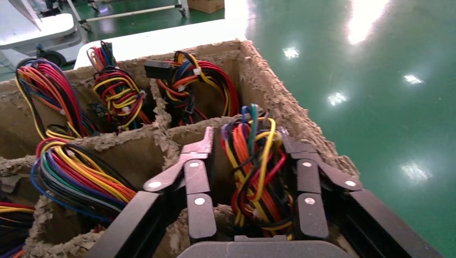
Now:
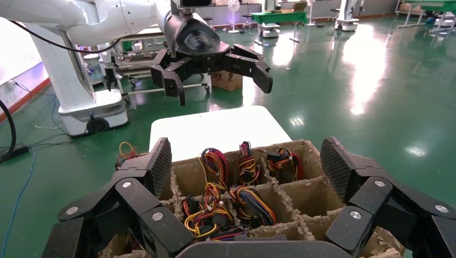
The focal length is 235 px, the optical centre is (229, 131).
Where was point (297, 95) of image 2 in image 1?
[288, 16]
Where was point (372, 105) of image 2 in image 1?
[374, 24]
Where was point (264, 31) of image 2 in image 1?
out of view
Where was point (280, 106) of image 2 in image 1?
[267, 29]
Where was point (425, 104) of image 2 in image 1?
[437, 21]
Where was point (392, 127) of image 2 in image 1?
[394, 49]
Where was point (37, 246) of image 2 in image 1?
out of view
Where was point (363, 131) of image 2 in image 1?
[361, 55]
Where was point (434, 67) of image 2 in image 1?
out of view
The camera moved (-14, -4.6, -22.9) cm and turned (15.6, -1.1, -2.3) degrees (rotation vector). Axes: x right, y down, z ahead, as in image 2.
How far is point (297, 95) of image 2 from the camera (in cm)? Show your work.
Same point in image 1: (288, 16)
Lens distortion: small
With the camera's turn undone = (288, 16) rotated by (-15.6, 1.1, 2.3) degrees = (291, 89)
Parallax in x = 291 - 297 = -6 px, too small to triangulate
Depth by eye ~ 301.1 cm
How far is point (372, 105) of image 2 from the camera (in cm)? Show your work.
Same point in image 1: (374, 24)
Lens distortion: small
With the camera's turn undone = (374, 24) rotated by (-15.6, 1.1, 2.3) degrees = (372, 99)
Parallax in y = 99 - 105 = -6 px, too small to triangulate
Depth by eye ~ 273.7 cm
